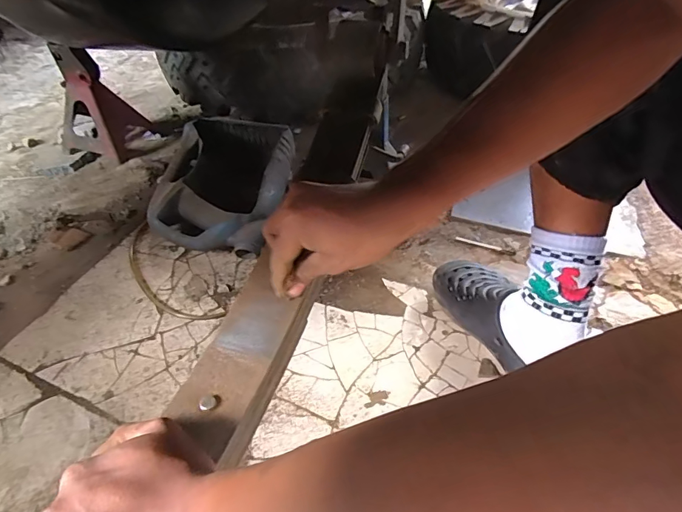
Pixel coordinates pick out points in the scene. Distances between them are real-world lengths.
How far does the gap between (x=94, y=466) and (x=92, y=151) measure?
3.179 ft

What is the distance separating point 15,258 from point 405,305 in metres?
0.718

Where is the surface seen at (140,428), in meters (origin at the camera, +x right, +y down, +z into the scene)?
(-0.140, 0.121, 0.306)

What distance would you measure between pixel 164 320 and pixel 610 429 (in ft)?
2.371

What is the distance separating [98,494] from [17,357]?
1.783ft

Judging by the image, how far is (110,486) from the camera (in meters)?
0.256

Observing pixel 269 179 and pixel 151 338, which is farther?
pixel 269 179

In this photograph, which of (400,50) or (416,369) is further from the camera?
(416,369)

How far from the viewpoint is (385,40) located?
1.718 ft

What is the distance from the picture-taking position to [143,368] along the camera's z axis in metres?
0.655

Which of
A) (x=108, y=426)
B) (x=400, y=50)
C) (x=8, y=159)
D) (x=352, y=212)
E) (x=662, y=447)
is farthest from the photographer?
(x=8, y=159)

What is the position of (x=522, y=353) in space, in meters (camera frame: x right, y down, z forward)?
(0.247, 0.133, 0.594)

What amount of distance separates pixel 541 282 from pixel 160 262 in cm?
63.3

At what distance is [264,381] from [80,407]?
0.403 m

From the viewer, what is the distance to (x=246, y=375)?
0.367 metres

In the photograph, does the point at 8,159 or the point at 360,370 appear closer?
the point at 360,370

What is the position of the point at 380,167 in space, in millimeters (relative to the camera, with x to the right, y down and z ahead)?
(70, -156, 766)

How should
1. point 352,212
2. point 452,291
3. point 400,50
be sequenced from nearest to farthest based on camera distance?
point 352,212 → point 400,50 → point 452,291

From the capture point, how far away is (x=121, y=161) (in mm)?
1032

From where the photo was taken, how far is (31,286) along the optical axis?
764mm

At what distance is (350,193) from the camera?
1.187 feet

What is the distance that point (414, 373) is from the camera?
0.639 meters

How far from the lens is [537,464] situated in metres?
0.080
